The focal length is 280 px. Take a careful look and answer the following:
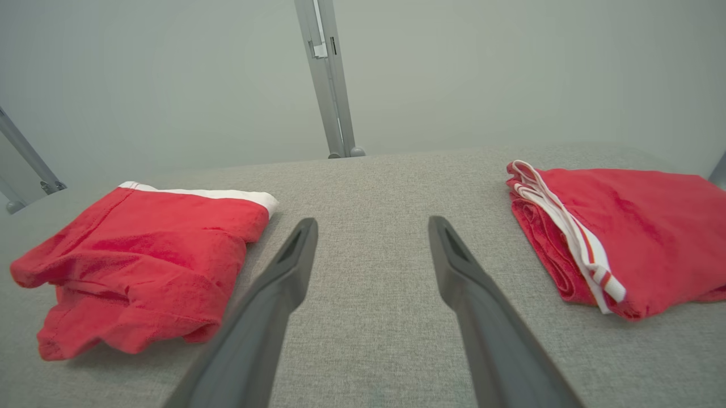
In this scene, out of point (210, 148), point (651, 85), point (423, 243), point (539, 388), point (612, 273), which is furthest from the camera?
point (210, 148)

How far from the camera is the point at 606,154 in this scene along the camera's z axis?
33.0cm

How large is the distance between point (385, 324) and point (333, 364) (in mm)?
41

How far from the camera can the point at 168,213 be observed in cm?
24.0

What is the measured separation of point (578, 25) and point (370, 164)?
1.653ft

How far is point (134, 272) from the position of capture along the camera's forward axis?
17.9cm

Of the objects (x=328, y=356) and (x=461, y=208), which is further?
(x=461, y=208)

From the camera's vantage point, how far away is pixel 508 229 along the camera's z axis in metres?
0.238

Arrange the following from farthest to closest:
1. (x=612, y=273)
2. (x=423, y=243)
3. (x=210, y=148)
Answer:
(x=210, y=148)
(x=423, y=243)
(x=612, y=273)

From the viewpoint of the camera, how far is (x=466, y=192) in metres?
0.287

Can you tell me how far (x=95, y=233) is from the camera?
219 millimetres

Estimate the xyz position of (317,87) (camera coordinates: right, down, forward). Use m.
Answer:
(-0.100, -0.256, 0.624)

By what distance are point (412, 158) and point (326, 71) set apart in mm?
352

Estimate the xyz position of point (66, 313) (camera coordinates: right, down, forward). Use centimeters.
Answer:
(-20.7, 7.8, 18.5)

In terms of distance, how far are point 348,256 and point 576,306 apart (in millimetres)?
163

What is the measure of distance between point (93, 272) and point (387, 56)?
0.577 meters

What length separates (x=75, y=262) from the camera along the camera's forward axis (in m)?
0.189

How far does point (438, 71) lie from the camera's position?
58.4 centimetres

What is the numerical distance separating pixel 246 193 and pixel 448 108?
506 mm

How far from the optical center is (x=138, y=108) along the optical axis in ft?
2.244

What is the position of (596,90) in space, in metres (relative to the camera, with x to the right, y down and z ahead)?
(0.489, -0.233, 0.571)

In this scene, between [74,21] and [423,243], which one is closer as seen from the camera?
[423,243]
